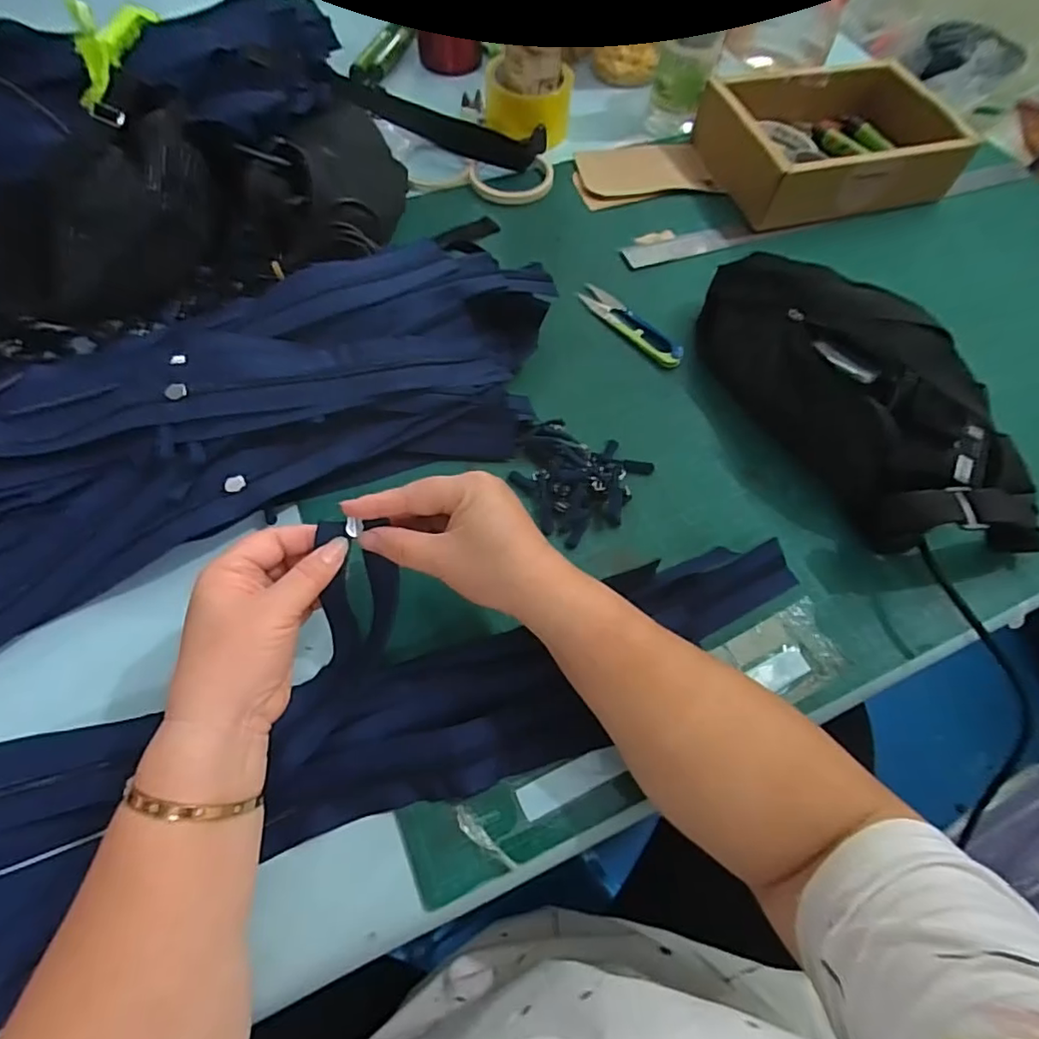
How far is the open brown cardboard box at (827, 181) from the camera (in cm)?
62.9
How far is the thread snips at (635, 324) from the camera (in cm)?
52.9
